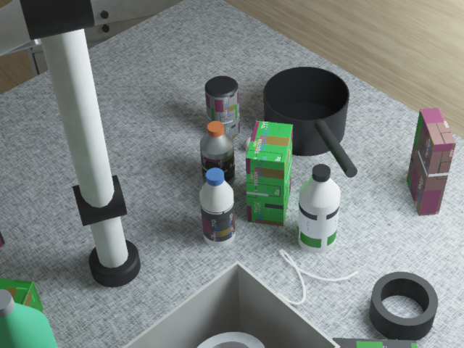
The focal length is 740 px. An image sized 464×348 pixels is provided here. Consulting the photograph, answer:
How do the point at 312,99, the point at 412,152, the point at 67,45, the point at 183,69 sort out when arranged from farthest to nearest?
the point at 183,69 → the point at 312,99 → the point at 412,152 → the point at 67,45

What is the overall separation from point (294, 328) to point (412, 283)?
259 mm

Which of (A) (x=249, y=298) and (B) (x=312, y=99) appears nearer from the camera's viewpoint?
(A) (x=249, y=298)

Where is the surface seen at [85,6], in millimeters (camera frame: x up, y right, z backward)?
(178, -157, -793)

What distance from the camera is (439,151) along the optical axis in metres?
1.244

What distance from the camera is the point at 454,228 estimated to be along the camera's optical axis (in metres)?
1.338

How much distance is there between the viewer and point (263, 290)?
41.96 inches

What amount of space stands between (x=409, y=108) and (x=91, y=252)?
733mm

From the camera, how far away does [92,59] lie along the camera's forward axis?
5.681ft

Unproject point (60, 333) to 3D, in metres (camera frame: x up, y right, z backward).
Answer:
(-0.261, -0.280, -1.212)

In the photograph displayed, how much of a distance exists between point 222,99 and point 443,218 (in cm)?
46.9

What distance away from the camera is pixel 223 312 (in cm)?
113.8

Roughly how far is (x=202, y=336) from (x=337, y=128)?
0.531 metres

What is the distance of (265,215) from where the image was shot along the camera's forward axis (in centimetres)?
134.2

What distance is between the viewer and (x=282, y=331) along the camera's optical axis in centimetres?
109.0

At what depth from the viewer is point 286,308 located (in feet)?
3.406

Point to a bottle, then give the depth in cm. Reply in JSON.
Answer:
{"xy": [217, 209], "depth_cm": 125.5}

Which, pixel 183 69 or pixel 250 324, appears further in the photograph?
pixel 183 69
